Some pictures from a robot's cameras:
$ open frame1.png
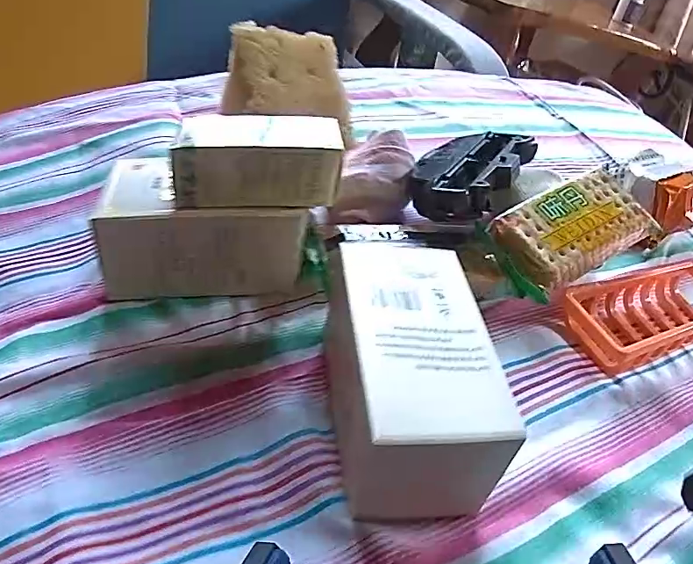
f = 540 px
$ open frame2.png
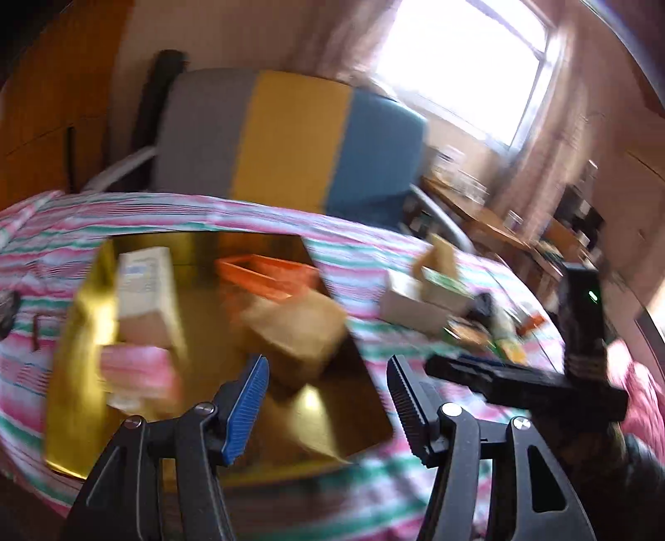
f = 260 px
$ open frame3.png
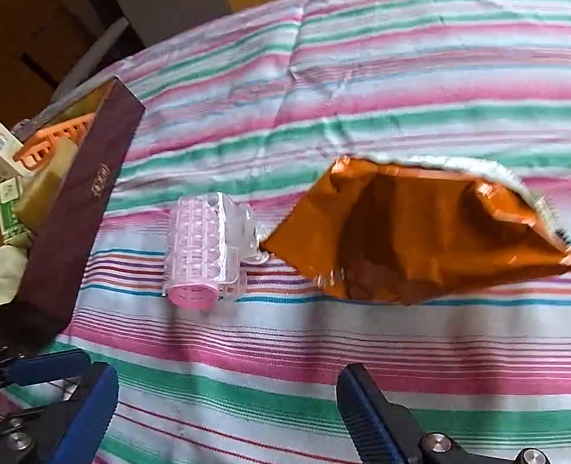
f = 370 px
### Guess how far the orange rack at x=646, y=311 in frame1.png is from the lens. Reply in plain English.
Roughly 295 millimetres.

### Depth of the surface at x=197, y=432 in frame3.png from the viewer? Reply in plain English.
Looks like 151 millimetres.

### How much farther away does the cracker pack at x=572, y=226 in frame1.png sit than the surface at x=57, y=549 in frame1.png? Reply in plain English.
The cracker pack at x=572, y=226 in frame1.png sits 115 millimetres further back.

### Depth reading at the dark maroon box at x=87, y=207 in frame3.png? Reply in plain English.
277 millimetres from the camera.

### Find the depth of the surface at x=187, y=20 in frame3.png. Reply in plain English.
It's roughly 963 millimetres from the lens.

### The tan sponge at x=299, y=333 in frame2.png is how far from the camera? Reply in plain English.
Looks like 201 millimetres.

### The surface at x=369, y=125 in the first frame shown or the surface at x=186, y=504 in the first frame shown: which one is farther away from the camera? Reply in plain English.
Farther: the surface at x=369, y=125 in the first frame shown

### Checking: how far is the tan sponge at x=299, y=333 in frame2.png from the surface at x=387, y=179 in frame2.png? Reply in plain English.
It comes to 948 millimetres.

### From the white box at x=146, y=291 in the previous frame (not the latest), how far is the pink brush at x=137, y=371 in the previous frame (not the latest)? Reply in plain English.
Somewhere around 69 millimetres.

